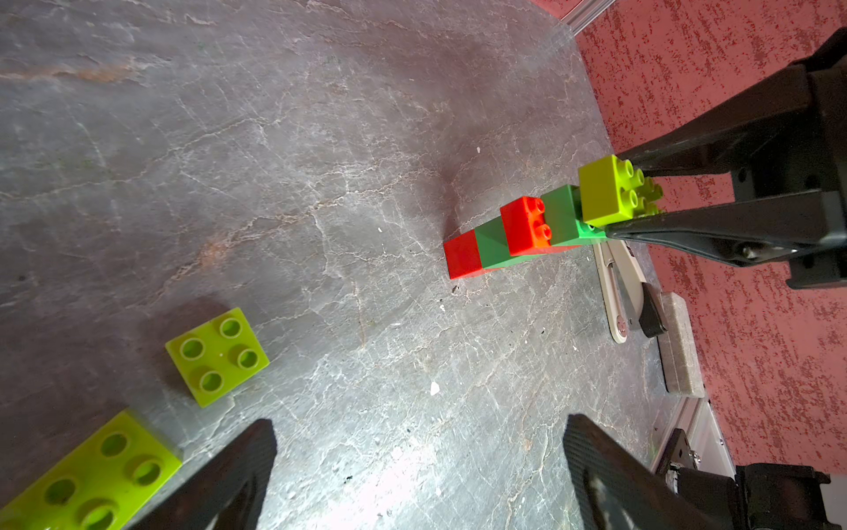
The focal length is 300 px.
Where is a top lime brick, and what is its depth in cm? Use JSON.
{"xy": [619, 195], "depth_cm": 15.8}
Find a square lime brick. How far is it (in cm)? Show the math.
Location: (219, 356)
Edge pixels: (201, 325), (236, 386)
Apparent size = sqrt((236 - 201)^2 + (386 - 325)^2) = 70 px
Real size: about 3.1 cm
Distance = focal length * real size / apparent size = 300 * 3.1 / 70 = 13.3 cm
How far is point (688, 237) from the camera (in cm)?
16.9
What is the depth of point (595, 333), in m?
0.40
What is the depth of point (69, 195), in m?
0.14
